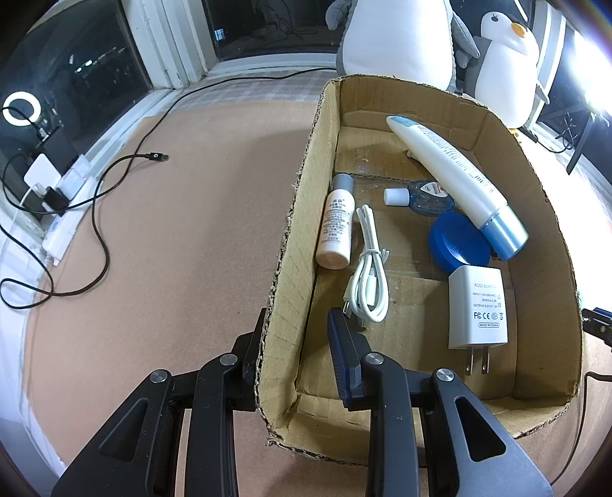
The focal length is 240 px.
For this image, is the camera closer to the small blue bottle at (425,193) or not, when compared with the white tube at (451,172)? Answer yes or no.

No.

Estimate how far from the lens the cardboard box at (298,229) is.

It's about 10.1 centimetres away.

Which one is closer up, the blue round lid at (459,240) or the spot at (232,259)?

Going with the blue round lid at (459,240).

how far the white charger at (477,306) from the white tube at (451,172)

Estimated: 8.8 centimetres.

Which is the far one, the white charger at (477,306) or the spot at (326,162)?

That's the spot at (326,162).

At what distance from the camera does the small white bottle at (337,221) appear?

About 13.8 centimetres from the camera.

